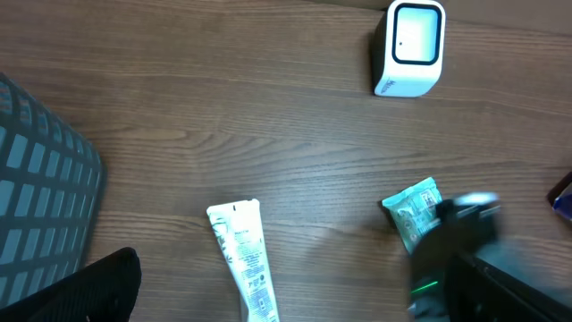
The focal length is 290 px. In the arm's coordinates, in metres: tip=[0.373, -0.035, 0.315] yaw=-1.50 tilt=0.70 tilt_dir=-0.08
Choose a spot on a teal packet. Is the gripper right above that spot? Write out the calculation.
Teal packet: at (409, 206)
Where the gripper would land: (258, 239)
Error right in the image ≈ 0.215 m
Error up in the image ≈ 0.048 m
Image right, in the arm's axes = (cos(yaw), sin(yaw)) = (cos(-1.50), sin(-1.50)) = (0.071, -0.997)
Image up, in the arm's axes = (-sin(yaw), cos(yaw)) = (0.997, 0.071)
Move = error right × image right + error up × image up = 0.215 × (0.071, -0.997) + 0.048 × (0.997, 0.071) = (0.063, -0.211) m
Goal = tip + move = (0.373, -0.035) + (0.063, -0.211) = (0.436, -0.246) m
Length of the move = √(0.063² + (-0.211)²) = 0.220 m
Lined up (within 0.02 m)? 0.220 ≥ 0.02, so no
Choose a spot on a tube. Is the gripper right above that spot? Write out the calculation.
Tube: at (235, 216)
Where the gripper would land: (258, 239)
Error right in the image ≈ -0.031 m
Error up in the image ≈ 0.031 m
Image right, in the arm's axes = (cos(yaw), sin(yaw)) = (cos(-1.50), sin(-1.50)) = (0.071, -0.997)
Image up, in the arm's axes = (-sin(yaw), cos(yaw)) = (0.997, 0.071)
Move = error right × image right + error up × image up = -0.031 × (0.071, -0.997) + 0.031 × (0.997, 0.071) = (0.029, 0.033) m
Goal = tip + move = (0.373, -0.035) + (0.029, 0.033) = (0.402, -0.002) m
Length of the move = √(0.029² + 0.033²) = 0.044 m
Lined up (within 0.02 m)? 0.044 ≥ 0.02, so no
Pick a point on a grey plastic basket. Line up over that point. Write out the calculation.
Grey plastic basket: at (52, 169)
Where the gripper would land: (258, 239)
Error right in the image ≈ -0.196 m
Error up in the image ≈ 0.065 m
Image right, in the arm's axes = (cos(yaw), sin(yaw)) = (cos(-1.50), sin(-1.50)) = (0.071, -0.997)
Image up, in the arm's axes = (-sin(yaw), cos(yaw)) = (0.997, 0.071)
Move = error right × image right + error up × image up = -0.196 × (0.071, -0.997) + 0.065 × (0.997, 0.071) = (0.051, 0.200) m
Goal = tip + move = (0.373, -0.035) + (0.051, 0.200) = (0.424, 0.165) m
Length of the move = √(0.051² + 0.200²) = 0.206 m
Already lined up (within 0.02 m)? 0.206 ≥ 0.02, so no
